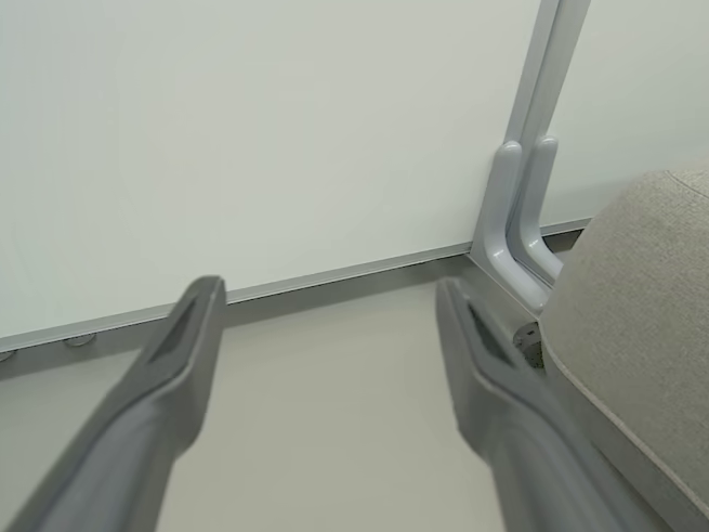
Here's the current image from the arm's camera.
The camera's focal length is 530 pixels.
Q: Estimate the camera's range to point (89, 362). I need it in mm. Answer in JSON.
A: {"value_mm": 625}
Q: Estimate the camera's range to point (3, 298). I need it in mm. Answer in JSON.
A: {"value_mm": 514}
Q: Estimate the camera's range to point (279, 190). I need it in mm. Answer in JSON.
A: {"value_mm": 596}
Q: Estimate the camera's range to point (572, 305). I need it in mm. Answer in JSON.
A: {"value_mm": 537}
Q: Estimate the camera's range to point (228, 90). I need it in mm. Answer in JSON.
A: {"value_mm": 504}
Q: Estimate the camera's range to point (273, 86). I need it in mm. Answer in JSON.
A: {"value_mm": 524}
